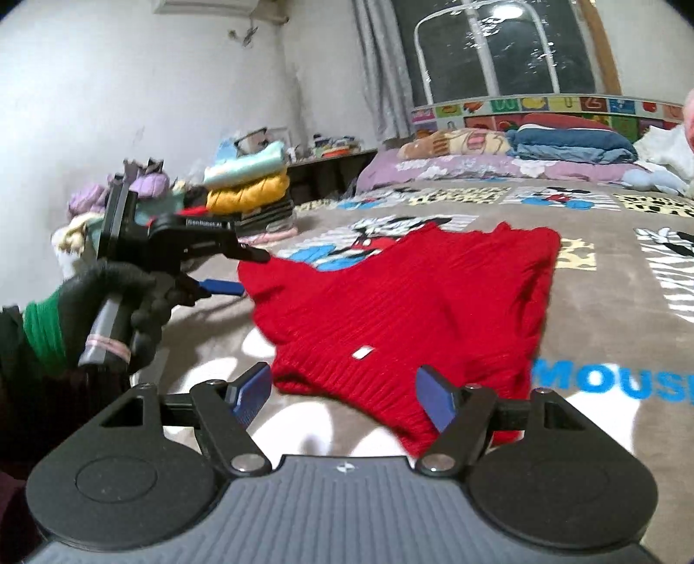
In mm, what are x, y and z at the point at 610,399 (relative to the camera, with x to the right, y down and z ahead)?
(164, 65, 140)

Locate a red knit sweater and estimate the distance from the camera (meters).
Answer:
(403, 303), 0.275 meters

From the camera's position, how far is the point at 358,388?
0.658ft

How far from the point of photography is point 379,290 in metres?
0.30

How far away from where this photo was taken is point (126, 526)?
3.1 centimetres

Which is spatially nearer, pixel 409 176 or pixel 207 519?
pixel 207 519

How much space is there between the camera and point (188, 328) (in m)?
0.37

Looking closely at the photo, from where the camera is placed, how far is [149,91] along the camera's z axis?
55.82 inches

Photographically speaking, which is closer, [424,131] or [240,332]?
[240,332]

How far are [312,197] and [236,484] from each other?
2558 mm

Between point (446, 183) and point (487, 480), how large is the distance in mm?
1314

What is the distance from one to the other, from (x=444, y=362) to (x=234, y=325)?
24.1cm

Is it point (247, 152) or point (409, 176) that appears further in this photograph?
point (247, 152)

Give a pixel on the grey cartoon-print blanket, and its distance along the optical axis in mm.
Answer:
(607, 260), 307 mm

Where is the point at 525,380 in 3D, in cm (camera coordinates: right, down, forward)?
(10.5, 5.0, 16.0)

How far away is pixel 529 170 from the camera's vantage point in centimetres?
107.3

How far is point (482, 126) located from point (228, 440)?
76.26 inches

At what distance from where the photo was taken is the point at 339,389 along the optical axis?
20.6 cm

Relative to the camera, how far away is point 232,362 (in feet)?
0.92
